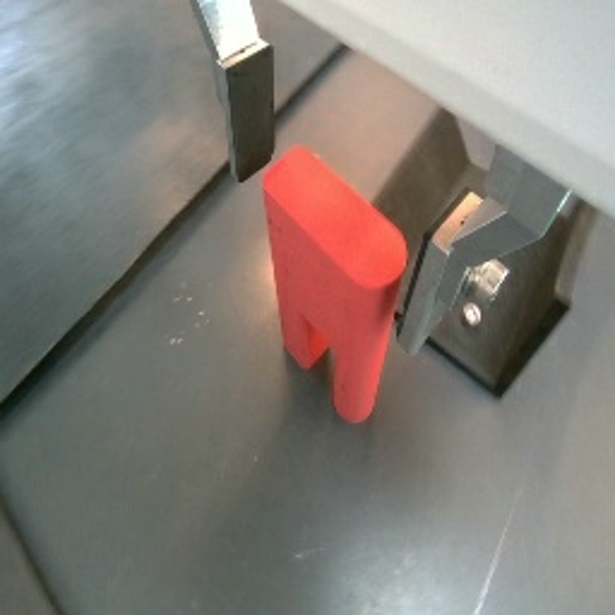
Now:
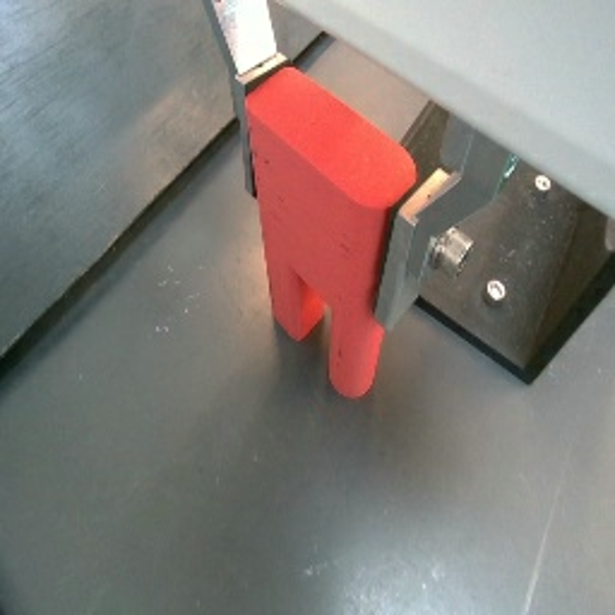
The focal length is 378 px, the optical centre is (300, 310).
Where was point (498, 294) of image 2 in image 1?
[474, 316]
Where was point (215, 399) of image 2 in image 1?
[221, 405]
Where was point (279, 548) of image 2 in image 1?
[275, 536]
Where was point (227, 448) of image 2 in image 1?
[231, 447]
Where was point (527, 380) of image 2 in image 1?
[497, 395]
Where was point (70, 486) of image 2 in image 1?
[98, 476]
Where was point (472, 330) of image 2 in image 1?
[449, 349]
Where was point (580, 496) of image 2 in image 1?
[537, 499]
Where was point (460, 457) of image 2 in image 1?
[434, 462]
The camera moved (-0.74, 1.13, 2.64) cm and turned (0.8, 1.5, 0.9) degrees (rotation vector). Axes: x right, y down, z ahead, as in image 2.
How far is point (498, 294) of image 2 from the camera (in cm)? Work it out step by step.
In image 1: (474, 316)
Lens distortion: small
Corrected for the turn = (474, 316) rotated by (-0.8, -1.5, -0.9) degrees = (462, 319)
Disparity in x = 462 - 498 = -36 px
Pixels from centre = 462 - 300 = 162 px
Depth = (focal length * move right - pixels from centre * move ahead) / disparity = (378 * (-0.74) - 162 * 2.64) / (-36) = (-279.72 - 427.68) / (-36) = -707.4 / (-36) = 19.6 cm
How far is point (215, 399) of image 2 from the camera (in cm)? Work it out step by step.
In image 1: (221, 405)
Lens distortion: small, but non-square pixels can throw off triangulation
Estimated depth: about 19.2 cm
